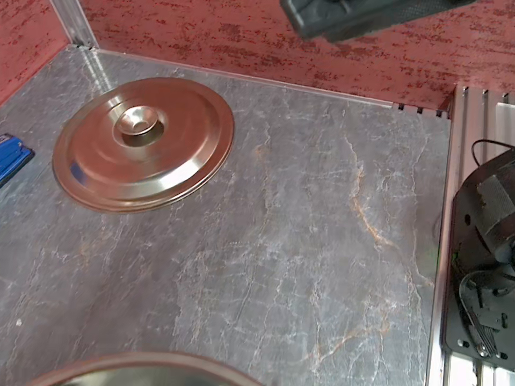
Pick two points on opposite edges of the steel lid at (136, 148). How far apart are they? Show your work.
Actual size ~ 26.1 cm
Edge pixels: (62, 186), (226, 103)
Size in pixels = sqrt((226 - 62)**2 + (186 - 103)**2) = 184 px
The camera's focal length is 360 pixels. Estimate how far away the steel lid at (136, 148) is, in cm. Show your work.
Distance from the camera = focal length * actual size / size in pixels = 360 * 26.1 / 184 = 51.1 cm
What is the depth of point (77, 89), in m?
0.617
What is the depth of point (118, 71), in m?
0.642
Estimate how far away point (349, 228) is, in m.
0.448
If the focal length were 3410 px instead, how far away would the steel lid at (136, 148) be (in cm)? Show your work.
Distance from the camera = focal length * actual size / size in pixels = 3410 * 26.1 / 184 = 483.7 cm
